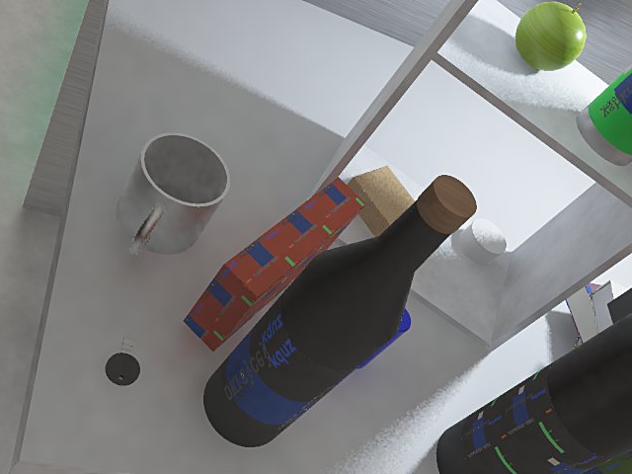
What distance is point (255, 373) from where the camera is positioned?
1.754 ft

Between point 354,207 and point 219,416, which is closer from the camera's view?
point 219,416

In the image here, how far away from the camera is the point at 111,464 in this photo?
21.30 inches

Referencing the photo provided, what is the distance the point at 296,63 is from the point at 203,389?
487mm

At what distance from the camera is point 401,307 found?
0.473 metres

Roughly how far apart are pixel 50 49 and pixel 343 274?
54.40 inches

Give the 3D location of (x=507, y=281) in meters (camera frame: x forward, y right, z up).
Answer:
(0.871, 0.229, -0.054)

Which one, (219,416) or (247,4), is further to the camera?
(247,4)

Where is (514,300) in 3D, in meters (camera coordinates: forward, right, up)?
(0.814, 0.223, -0.071)

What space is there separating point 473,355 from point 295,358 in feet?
1.145

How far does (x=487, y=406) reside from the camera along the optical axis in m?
0.657

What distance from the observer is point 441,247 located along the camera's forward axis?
2.811 feet

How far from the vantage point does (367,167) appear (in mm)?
876

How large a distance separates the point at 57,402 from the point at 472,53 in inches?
17.65

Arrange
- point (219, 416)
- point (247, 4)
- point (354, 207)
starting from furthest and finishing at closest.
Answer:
point (247, 4), point (354, 207), point (219, 416)

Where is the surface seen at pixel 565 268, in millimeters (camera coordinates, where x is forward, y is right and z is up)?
(751, 257, -32)

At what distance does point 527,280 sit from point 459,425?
8.33 inches

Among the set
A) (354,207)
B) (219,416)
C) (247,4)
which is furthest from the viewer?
(247,4)

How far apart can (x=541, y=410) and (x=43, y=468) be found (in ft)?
1.251

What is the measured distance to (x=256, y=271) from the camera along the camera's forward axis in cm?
58.6

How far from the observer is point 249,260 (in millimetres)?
589

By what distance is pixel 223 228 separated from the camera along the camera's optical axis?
72.4 centimetres
